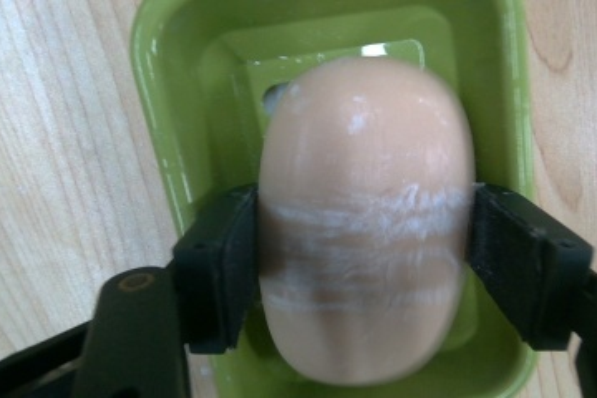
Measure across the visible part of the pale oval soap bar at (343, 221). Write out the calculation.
True size ≈ 4.7 cm
Edge pixels: (259, 221), (468, 221)
Size in the image = 468 − 259 = 209 px
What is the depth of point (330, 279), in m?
0.075
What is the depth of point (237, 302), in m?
0.070
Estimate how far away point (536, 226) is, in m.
0.071
